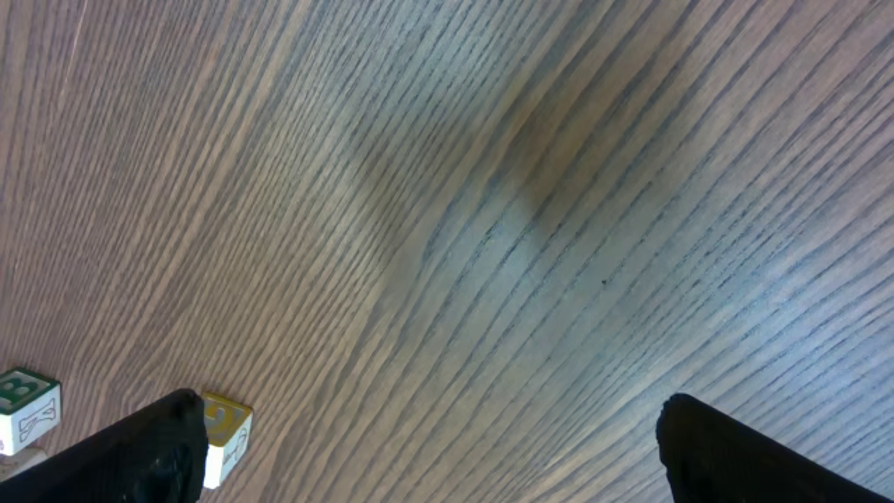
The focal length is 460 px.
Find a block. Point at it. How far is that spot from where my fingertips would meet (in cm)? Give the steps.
Where the fingertips would meet: at (442, 416), depth ~ 9.5 cm
Block: at (30, 390), depth ~ 25.8 cm
Forward = object depth - fingertip depth = 25.8 - 9.5 = 16.3 cm
Right of the fingertips ~ -23.7 cm
Down from the fingertips ~ 4.6 cm
Total distance = sqrt(forward**2 + right**2 + down**2) = sqrt(16.3**2 + (-23.7)**2 + 4.6**2) = 29.1 cm
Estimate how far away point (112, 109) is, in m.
0.202
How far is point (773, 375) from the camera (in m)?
0.196
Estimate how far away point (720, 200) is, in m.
0.175
